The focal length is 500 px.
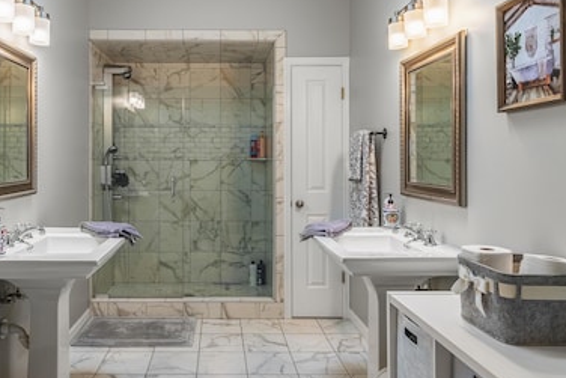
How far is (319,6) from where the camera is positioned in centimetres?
402

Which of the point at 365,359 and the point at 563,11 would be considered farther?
the point at 365,359

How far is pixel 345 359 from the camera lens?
11.2 ft

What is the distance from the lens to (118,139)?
15.8ft

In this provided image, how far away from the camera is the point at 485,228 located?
221 centimetres

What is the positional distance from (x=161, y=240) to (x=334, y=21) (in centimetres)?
265

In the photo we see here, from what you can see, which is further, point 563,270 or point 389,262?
point 389,262

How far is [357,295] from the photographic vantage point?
398 centimetres

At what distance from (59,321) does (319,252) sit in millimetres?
2281

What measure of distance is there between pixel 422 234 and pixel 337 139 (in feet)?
4.99

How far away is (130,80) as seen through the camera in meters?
4.78

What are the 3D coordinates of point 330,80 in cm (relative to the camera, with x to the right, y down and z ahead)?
(37, -87, 407)

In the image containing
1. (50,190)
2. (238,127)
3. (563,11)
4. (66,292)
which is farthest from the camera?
(238,127)

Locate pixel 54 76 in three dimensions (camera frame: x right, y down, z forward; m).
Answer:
(-1.47, -0.73, 3.05)

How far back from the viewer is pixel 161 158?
194 inches

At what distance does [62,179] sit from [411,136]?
2238mm

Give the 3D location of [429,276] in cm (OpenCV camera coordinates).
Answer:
(65, 39, 243)

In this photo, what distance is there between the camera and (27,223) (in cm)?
263

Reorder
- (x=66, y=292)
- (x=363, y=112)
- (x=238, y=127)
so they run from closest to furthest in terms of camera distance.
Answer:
(x=66, y=292)
(x=363, y=112)
(x=238, y=127)

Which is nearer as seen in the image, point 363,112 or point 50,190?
point 50,190

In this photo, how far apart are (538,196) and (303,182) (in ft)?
7.65

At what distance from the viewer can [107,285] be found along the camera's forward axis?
4493 millimetres

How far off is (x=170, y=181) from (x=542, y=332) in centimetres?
390
